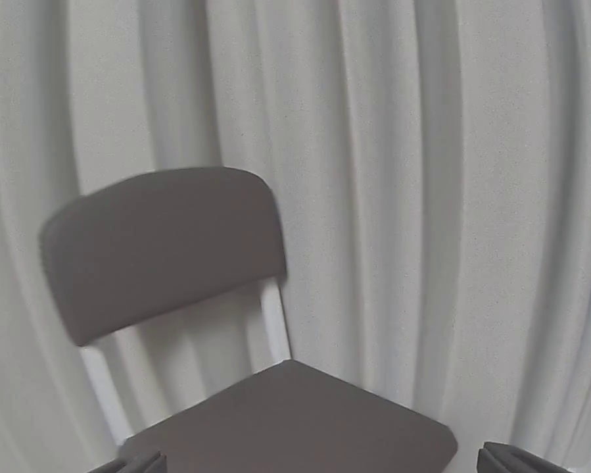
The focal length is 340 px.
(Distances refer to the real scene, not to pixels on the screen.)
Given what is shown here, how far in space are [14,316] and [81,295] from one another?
301 millimetres

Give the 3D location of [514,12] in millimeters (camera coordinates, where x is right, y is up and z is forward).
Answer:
(327, 358, 419)

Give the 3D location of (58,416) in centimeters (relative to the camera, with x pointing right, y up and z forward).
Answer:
(-53.7, -38.1, 60.1)

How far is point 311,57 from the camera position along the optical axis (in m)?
0.495

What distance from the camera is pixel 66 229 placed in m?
0.404

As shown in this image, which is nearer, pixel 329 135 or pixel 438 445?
pixel 438 445

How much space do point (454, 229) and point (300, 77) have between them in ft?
1.136

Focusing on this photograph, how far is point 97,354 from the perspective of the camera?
1.460 feet

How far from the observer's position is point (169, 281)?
1.598ft

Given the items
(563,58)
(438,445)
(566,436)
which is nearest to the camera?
(438,445)

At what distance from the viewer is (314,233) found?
0.571 meters

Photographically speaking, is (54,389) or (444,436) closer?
(444,436)

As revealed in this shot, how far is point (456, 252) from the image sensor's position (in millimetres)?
547

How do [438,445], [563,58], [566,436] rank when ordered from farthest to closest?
1. [566,436]
2. [563,58]
3. [438,445]

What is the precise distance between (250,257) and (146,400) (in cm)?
39.5

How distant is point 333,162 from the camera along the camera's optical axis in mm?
533

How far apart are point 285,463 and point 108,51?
2.181 ft

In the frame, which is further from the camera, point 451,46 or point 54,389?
point 54,389

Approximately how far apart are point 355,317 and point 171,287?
1.055ft

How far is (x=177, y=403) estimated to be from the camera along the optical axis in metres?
0.636

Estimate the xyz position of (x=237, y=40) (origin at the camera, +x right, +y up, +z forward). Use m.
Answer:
(-0.101, 0.341, 0.553)

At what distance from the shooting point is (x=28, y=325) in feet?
1.827

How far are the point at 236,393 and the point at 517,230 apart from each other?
53.8 centimetres
